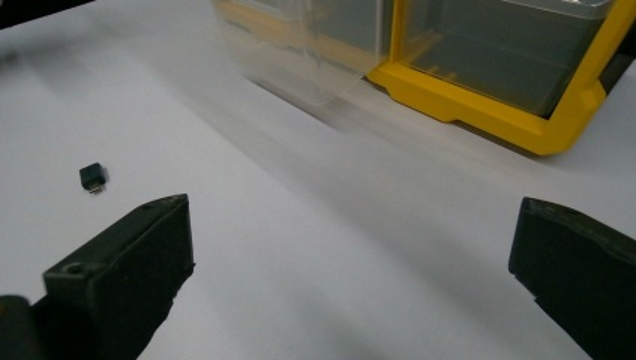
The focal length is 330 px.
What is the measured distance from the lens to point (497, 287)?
0.533ft

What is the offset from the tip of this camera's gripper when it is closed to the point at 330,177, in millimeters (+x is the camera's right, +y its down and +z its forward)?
(0, -8, 108)

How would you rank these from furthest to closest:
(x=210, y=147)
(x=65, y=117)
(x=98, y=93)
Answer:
1. (x=98, y=93)
2. (x=65, y=117)
3. (x=210, y=147)

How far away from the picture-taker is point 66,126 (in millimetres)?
292

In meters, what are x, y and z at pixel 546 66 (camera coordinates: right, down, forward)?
(0.132, -0.065, 0.187)

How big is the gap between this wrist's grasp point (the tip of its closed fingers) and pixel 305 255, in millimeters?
83

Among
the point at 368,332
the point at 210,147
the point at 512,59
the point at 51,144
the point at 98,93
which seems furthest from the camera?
the point at 98,93

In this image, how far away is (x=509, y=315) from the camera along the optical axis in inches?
6.02

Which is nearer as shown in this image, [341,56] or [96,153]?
[341,56]

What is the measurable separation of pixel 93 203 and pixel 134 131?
76mm

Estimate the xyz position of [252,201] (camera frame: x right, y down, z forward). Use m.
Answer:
(-0.042, 0.014, 0.214)

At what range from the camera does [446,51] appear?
0.229m

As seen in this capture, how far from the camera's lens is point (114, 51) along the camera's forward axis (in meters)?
0.384

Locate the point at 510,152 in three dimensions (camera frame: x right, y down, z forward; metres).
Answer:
(0.131, -0.019, 0.220)

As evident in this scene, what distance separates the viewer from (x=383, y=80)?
0.264m

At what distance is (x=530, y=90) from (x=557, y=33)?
37 millimetres

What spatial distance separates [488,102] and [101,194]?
280 millimetres

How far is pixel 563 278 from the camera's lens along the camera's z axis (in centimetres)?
7.4

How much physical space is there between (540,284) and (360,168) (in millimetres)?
149

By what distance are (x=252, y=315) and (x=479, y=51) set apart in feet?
0.694

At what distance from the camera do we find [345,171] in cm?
22.3

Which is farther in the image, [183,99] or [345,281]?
[183,99]

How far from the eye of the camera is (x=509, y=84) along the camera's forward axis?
20.9cm

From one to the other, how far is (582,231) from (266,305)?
141mm

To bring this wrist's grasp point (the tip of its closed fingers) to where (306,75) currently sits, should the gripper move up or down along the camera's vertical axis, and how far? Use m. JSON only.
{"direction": "up", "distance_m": 0.078}

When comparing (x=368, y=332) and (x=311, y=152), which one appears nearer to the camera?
(x=368, y=332)

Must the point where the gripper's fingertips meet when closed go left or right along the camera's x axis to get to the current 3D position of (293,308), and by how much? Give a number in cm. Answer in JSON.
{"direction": "left", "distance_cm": 2.1}
